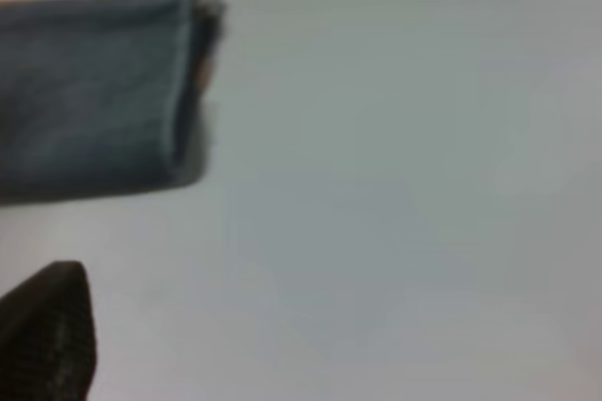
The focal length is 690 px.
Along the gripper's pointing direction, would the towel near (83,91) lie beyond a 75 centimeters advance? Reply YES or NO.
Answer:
NO
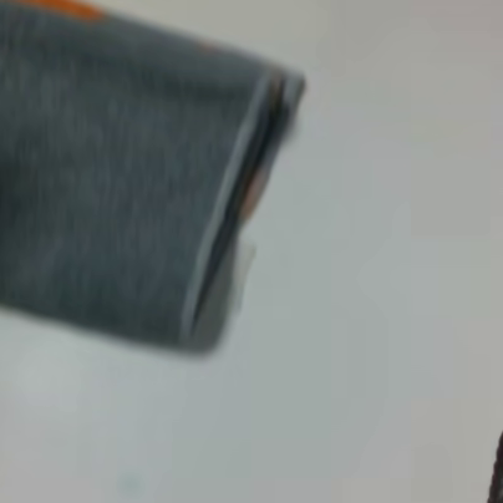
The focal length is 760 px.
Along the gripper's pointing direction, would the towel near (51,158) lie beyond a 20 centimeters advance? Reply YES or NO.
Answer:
YES
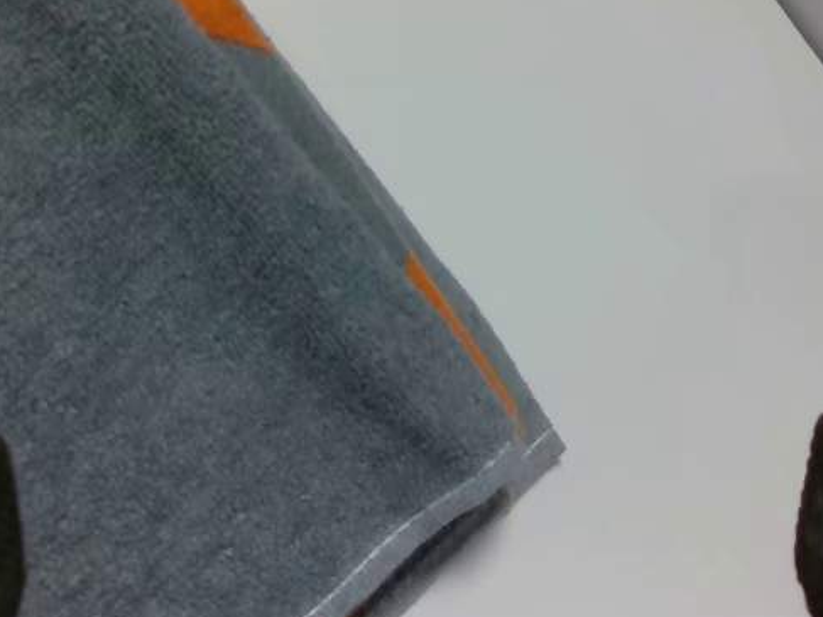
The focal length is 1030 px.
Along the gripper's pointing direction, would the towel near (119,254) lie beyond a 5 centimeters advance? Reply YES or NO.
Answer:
YES
